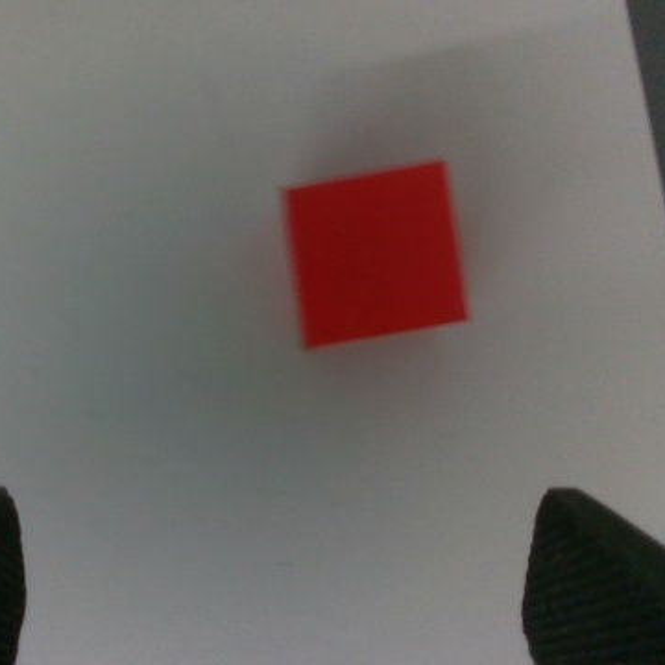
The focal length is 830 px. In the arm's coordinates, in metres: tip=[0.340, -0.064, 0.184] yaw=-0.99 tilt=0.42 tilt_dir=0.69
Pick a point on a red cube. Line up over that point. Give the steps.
Red cube: pixel (375, 253)
Spot straight below the gripper: (269, 462)
Offset right in the image ≈ 0.031 m
Offset up in the image ≈ 0.065 m
Image right, in the arm's axes = (cos(yaw), sin(yaw)) = (cos(-0.99), sin(-0.99)) = (0.549, -0.836)
Image up, in the arm's axes = (-sin(yaw), cos(yaw)) = (0.836, 0.549)
Move = offset right · image right + offset up · image up = 0.031 · (0.549, -0.836) + 0.065 · (0.836, 0.549) = (0.071, 0.010) m
Target = tip + move = (0.340, -0.064) + (0.071, 0.010) = (0.411, -0.054) m
Distance to move = √(0.071² + 0.010²) = 0.072 m
Lined up already (within 0.02 m)? 0.072 ≥ 0.02, so no
